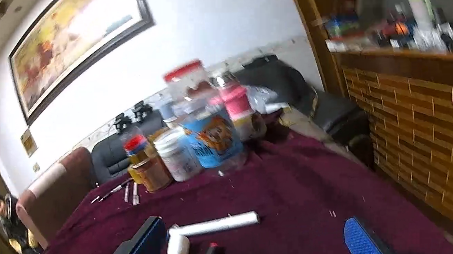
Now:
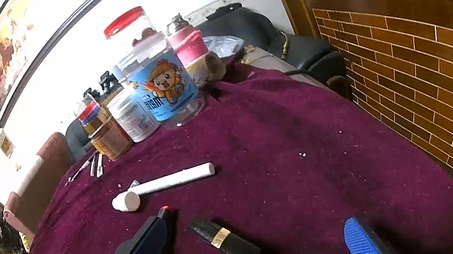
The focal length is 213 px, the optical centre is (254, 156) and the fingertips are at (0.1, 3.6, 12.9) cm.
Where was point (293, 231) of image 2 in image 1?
out of view
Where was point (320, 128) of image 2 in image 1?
[348, 195]
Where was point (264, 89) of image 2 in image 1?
[303, 155]
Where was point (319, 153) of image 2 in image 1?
[346, 214]
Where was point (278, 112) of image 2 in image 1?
[314, 177]
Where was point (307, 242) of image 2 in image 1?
out of view
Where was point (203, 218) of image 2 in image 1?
out of view
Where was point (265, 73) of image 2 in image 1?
[304, 139]
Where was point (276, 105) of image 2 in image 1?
[313, 171]
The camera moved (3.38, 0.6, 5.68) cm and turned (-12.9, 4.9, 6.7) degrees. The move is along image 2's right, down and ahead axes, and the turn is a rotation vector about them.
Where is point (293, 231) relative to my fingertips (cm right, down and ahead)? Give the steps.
Match in image 1: out of view, so can't triangulate
Estimated depth ~ 15.1 cm
Right of the camera ~ 2.9 cm
Down from the camera ~ 5.6 cm
Offset = (right, down, depth) - fingertips = (2.9, 5.6, 15.1) - (0.1, 3.6, 12.9) = (2.8, 2.0, 2.2) cm
Is that point where the fingertips would close? no
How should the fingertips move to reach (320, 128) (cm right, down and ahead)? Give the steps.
Match in image 1: (348, 195)
Lens distortion: small
Corrected for the turn = (348, 195) rotated by (12.9, -4.9, -6.7) degrees = (327, 137)
Disparity in y = 137 - 128 = 9 px, too small to triangulate
Estimated depth ~ 18.3 cm
Right of the camera ~ 5.9 cm
Down from the camera ~ -2.5 cm
Offset = (right, down, depth) - fingertips = (5.9, -2.5, 18.3) - (0.1, 3.6, 12.9) = (5.8, -6.1, 5.4) cm
Is that point where the fingertips would close? no
